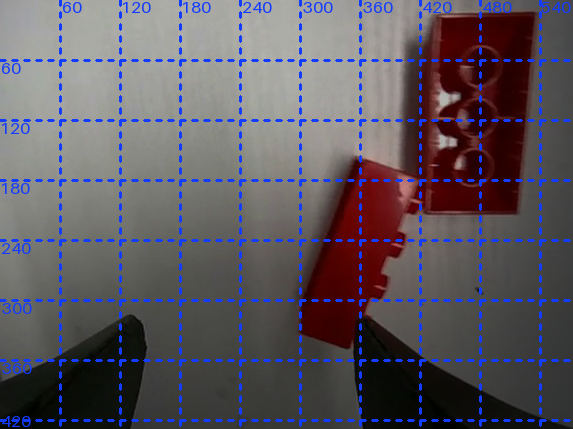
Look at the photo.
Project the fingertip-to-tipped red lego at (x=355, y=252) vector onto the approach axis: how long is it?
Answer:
3.3 cm.
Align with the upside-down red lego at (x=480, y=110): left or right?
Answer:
Right.
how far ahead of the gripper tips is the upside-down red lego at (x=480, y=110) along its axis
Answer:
6.8 cm.
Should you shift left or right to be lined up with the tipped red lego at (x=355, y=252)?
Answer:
Right.
